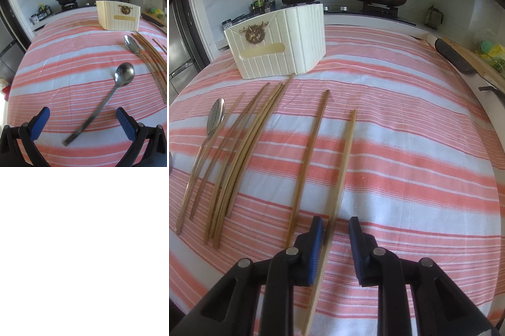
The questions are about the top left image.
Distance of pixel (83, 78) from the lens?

15.1 centimeters

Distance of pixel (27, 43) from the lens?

55.2 centimeters

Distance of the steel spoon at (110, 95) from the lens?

12.6 centimeters

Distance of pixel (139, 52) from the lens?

16.2 centimeters

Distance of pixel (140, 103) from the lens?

10.7 centimeters

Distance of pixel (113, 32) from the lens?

22.5 centimeters

